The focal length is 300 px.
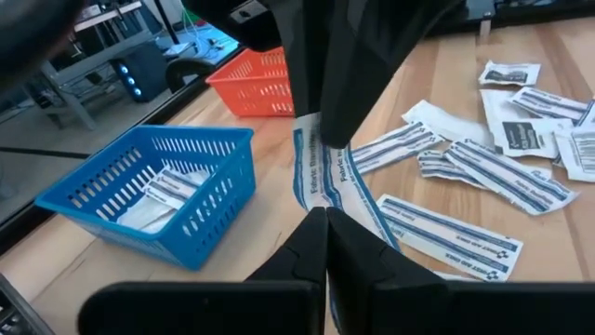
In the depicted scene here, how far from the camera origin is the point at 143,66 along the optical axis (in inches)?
122.15

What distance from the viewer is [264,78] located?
1.082ft

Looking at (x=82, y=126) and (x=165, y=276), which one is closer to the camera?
(x=165, y=276)

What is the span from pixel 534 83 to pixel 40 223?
0.518 metres

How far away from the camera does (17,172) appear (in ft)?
8.476

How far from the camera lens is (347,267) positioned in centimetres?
7.5

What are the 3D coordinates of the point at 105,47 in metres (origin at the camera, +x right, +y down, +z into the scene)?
(-2.050, -1.293, 3.149)

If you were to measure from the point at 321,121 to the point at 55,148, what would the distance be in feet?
11.656

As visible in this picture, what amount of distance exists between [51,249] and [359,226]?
0.314 metres

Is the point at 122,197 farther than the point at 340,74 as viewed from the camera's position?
Yes

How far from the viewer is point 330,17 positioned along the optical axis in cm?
10.6

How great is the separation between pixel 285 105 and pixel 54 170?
9.489 ft

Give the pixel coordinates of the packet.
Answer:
[325, 199]

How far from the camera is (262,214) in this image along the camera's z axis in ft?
0.803

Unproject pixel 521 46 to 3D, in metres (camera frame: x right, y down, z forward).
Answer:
(0.265, -0.147, 0.355)

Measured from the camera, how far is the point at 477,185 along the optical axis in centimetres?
21.1

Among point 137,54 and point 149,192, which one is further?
point 137,54

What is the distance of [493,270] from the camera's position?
164mm
